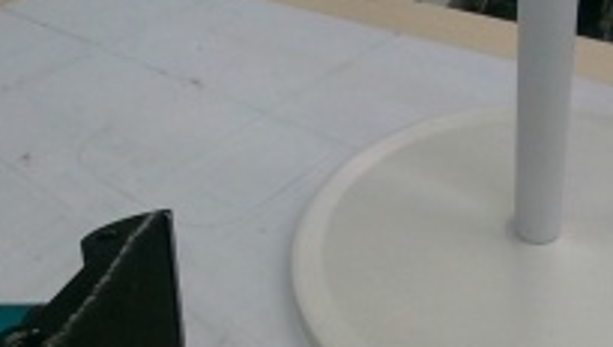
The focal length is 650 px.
**I wonder if the spot at [488, 234] is further away from the camera than the white pole. (Use N/A if it's out of view.)**
Yes.

